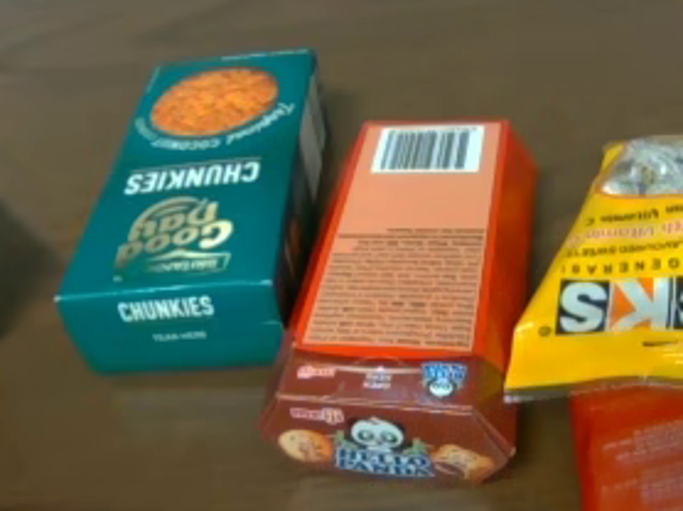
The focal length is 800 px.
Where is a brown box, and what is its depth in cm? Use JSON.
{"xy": [389, 406], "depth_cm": 23.2}
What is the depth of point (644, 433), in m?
0.22
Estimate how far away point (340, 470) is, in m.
0.26
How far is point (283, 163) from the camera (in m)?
0.30
